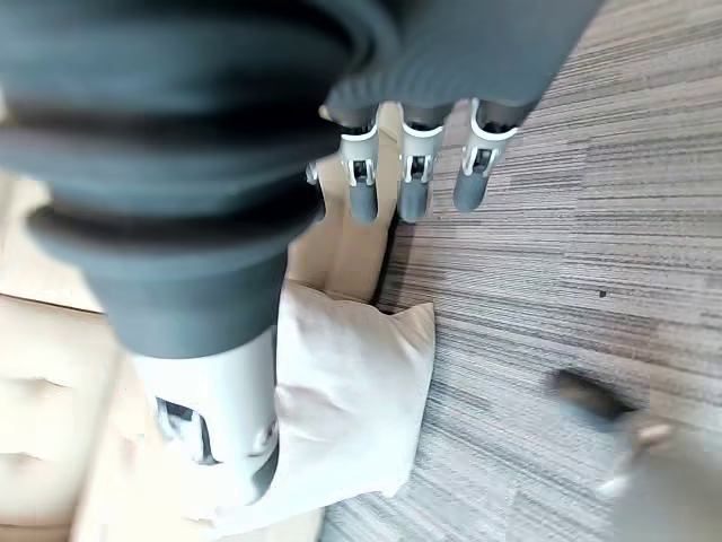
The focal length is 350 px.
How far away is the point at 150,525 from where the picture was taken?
0.660 meters

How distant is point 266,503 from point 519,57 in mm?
618

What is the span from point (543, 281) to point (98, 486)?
1094 mm

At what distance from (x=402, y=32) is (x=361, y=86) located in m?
0.016

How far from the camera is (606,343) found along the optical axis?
0.566 meters

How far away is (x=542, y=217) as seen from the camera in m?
0.667

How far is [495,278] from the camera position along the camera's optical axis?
706 millimetres

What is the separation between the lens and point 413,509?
0.733m

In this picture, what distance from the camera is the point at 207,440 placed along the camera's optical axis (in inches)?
2.60

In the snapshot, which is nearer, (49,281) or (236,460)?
(236,460)

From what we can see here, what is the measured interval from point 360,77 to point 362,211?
0.336ft

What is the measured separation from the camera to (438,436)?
0.726 meters

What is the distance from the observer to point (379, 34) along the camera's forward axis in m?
0.063

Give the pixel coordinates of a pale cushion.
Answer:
[337, 395]

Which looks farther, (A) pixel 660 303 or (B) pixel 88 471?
(B) pixel 88 471

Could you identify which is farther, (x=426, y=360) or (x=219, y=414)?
(x=426, y=360)

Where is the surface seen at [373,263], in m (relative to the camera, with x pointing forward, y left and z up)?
(0.828, -0.071, 0.060)

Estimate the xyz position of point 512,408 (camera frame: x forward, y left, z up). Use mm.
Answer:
(641, -301, -210)
